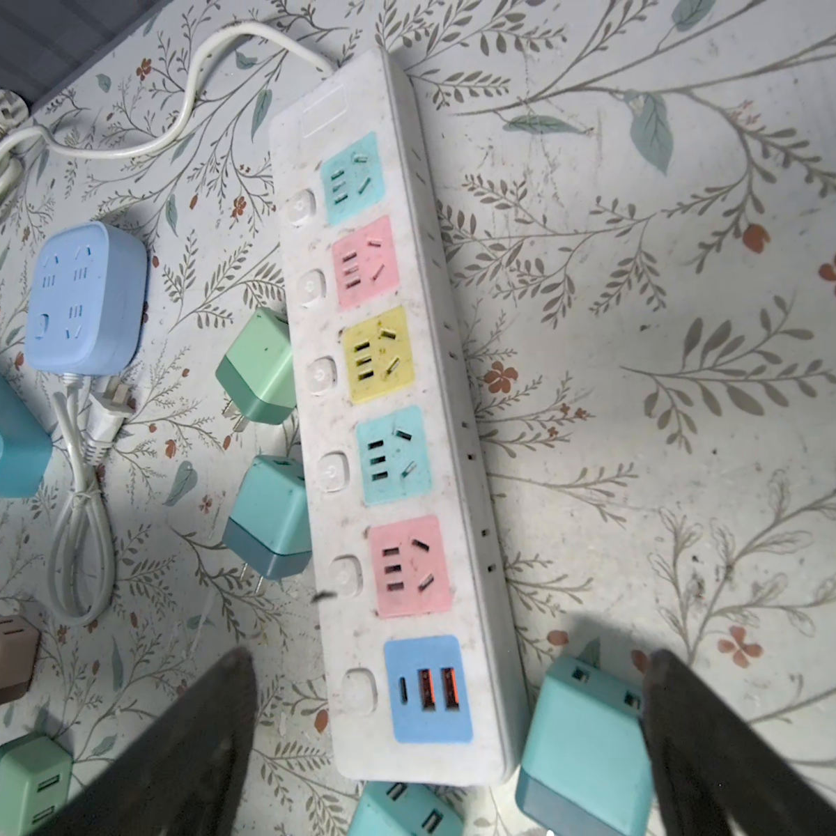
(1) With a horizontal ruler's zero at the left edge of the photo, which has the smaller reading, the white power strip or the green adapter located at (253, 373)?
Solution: the green adapter
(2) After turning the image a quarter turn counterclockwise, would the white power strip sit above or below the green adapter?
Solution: above
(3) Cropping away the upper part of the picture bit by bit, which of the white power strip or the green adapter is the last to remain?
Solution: the white power strip
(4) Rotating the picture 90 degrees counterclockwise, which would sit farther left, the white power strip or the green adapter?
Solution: the green adapter
